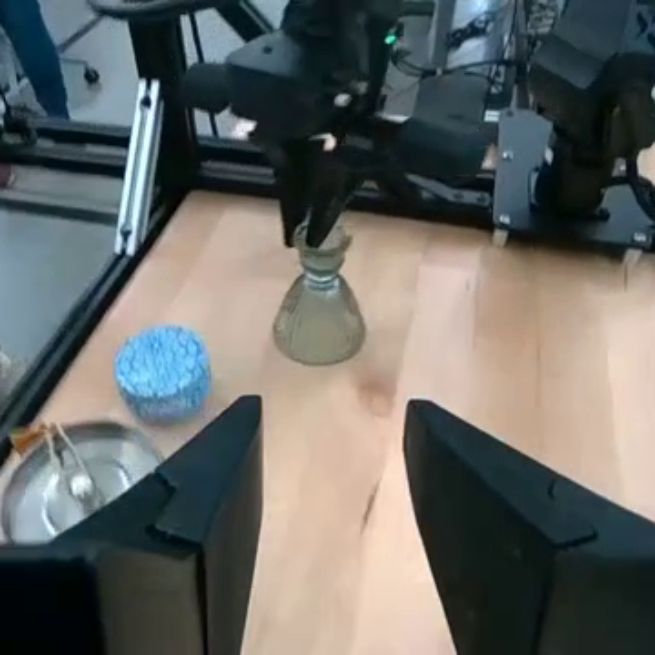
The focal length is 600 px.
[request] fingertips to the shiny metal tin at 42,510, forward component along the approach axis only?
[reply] 0.118m from the fingertips.
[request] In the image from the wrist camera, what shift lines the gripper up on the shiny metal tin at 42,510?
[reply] 0.116m left and 0.111m down to line up with the shiny metal tin at 42,510.
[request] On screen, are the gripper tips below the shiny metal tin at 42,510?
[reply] No.
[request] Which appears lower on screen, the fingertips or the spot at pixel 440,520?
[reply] In the photo, the spot at pixel 440,520 appears lower than the fingertips.
